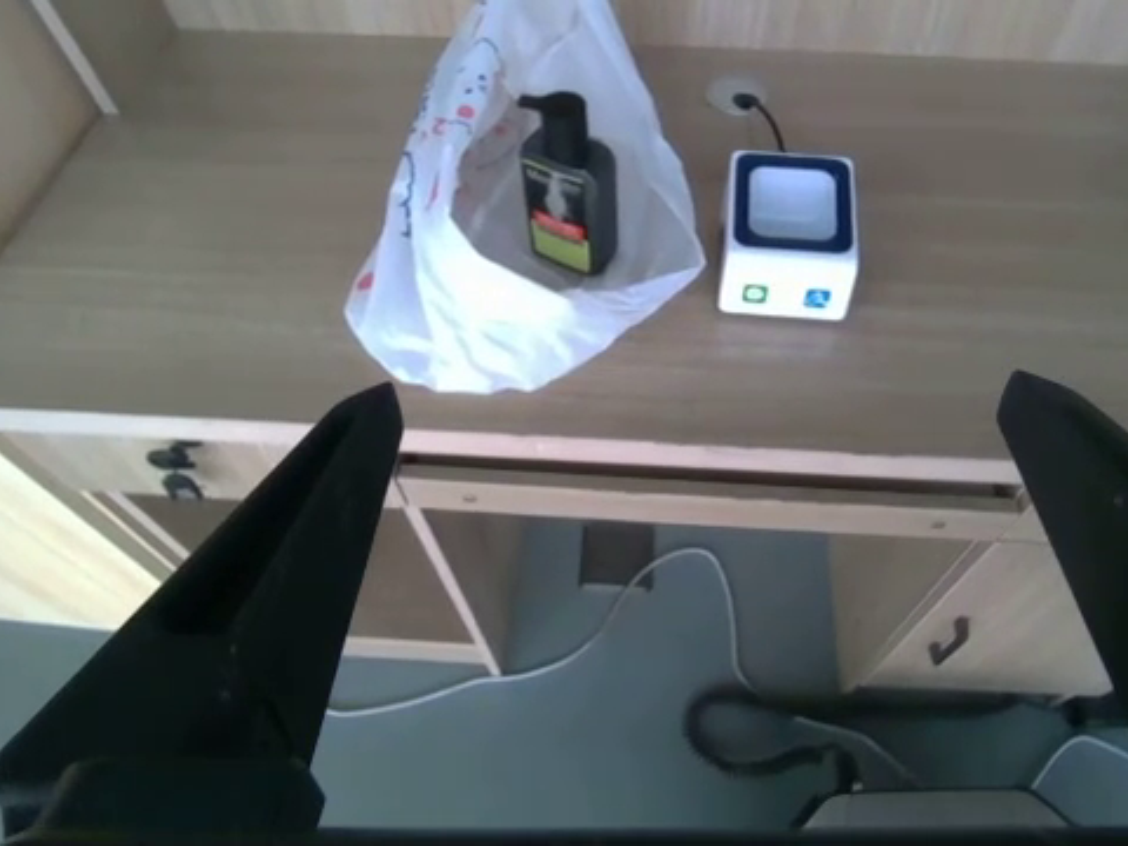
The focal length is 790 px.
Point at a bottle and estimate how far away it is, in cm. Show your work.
Pixel: (565, 156)
Edges: (564, 92), (574, 270)
Apparent span = √((574 − 564)² + (270 − 92)²) = 178 px
Physical span ≈ 12.9 cm
Distance = focal length × physical span ÷ apparent span = 790 × 12.9 ÷ 178 = 57.3 cm
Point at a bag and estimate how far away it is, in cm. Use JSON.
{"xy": [475, 318], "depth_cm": 47.1}
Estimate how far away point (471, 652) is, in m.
1.090
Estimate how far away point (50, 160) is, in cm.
67.3
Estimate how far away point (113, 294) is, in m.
0.592
